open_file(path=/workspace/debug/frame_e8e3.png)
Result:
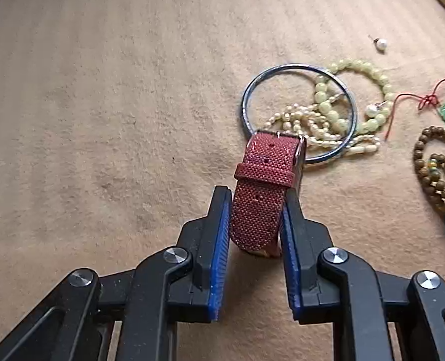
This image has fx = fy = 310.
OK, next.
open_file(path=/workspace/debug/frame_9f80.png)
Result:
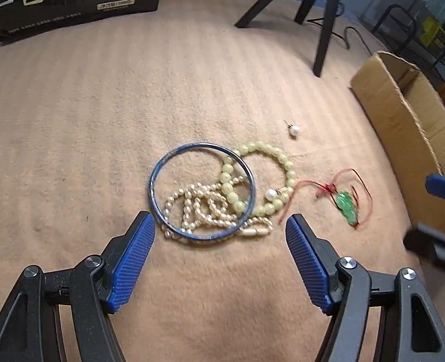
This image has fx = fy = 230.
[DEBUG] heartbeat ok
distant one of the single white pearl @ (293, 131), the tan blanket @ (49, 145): single white pearl
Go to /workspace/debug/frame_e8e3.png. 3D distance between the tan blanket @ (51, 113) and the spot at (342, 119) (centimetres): 18.4
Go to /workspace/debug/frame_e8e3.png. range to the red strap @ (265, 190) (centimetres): 10.4
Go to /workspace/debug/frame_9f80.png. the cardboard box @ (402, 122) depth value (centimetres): 17.7
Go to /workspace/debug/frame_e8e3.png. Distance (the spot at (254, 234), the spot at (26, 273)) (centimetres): 13.3
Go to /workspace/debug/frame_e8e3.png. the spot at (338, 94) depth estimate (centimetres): 18.1
